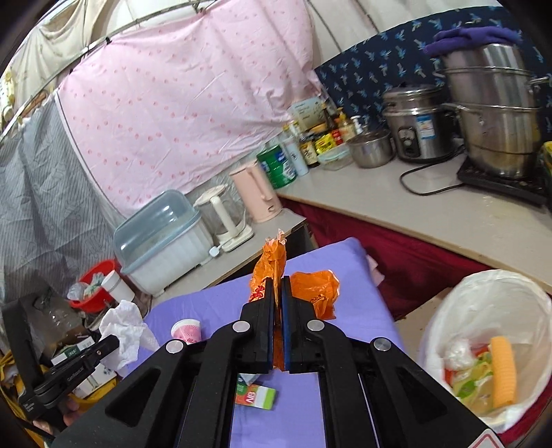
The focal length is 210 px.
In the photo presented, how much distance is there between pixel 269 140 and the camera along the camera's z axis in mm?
1037

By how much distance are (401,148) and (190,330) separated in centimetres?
80.3

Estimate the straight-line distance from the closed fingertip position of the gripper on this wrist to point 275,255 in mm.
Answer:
22

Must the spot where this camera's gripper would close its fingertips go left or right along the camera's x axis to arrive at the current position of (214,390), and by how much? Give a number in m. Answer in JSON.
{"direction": "left", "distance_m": 0.019}

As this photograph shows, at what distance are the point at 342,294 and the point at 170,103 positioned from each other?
96.6cm

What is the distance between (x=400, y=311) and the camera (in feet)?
2.294

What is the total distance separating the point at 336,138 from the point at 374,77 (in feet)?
1.280

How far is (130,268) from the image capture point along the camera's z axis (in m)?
0.647

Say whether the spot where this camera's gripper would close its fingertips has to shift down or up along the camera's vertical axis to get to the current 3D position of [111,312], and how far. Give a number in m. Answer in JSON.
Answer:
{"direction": "down", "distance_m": 0.076}

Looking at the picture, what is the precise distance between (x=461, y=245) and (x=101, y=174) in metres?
1.202

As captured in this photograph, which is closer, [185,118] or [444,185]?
[444,185]

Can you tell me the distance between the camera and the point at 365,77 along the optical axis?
75.4 centimetres

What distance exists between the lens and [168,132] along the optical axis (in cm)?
77.0

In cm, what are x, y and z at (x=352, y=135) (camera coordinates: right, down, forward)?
(37.0, -47.5, 93.9)

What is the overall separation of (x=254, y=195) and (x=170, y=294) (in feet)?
1.690

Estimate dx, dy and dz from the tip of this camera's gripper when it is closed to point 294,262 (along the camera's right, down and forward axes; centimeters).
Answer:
(4.1, 4.1, 40.6)

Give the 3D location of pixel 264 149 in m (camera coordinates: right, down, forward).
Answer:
(-0.069, -0.421, 1.031)

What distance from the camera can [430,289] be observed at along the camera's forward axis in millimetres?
524

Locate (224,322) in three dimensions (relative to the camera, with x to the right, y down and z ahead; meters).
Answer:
(-0.122, 0.209, 0.453)

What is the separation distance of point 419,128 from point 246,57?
87.8cm

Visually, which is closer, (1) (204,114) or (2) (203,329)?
(2) (203,329)

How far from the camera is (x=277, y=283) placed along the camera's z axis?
114 mm

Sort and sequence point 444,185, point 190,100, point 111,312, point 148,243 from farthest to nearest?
point 190,100
point 148,243
point 444,185
point 111,312

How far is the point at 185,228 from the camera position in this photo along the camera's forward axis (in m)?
0.717

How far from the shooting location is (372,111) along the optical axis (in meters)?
0.908

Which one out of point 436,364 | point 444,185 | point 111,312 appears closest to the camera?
point 436,364
